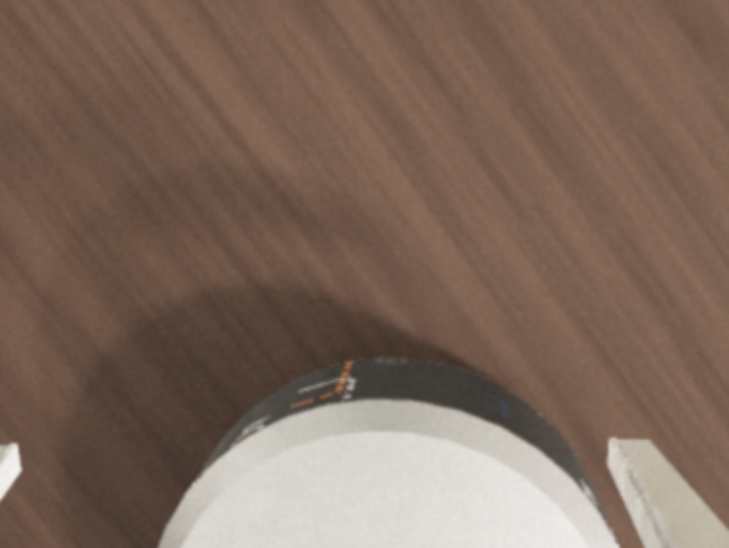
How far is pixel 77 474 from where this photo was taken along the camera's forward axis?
19.3 cm

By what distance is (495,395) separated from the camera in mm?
169

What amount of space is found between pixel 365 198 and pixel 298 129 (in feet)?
0.06

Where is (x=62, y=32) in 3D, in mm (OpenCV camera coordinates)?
(-58, -46, 178)

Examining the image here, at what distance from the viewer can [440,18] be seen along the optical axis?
0.563 feet

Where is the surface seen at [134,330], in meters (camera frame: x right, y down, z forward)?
(-0.046, 0.011, 0.187)

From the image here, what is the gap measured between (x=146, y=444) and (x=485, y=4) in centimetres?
11.0

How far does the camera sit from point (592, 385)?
18.1cm

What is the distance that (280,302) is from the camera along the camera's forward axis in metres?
0.18

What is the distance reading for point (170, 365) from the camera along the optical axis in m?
0.19

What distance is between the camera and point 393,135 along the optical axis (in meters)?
0.18

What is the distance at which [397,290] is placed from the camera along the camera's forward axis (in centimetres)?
18.1
